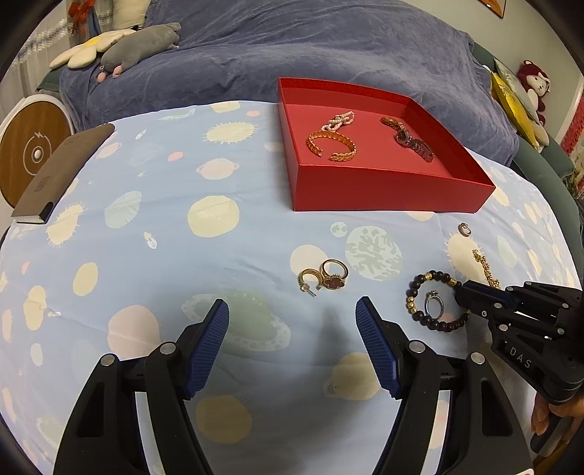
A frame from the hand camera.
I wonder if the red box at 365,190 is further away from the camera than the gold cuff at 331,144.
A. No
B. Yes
A.
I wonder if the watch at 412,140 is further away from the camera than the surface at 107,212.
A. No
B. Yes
B.
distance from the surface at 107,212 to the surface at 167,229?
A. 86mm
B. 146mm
A.
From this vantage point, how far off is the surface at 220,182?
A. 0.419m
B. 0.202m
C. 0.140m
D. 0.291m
B.
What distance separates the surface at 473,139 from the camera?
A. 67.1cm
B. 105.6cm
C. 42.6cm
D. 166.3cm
A.
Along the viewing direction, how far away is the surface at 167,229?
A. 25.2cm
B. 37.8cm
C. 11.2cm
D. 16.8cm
D.
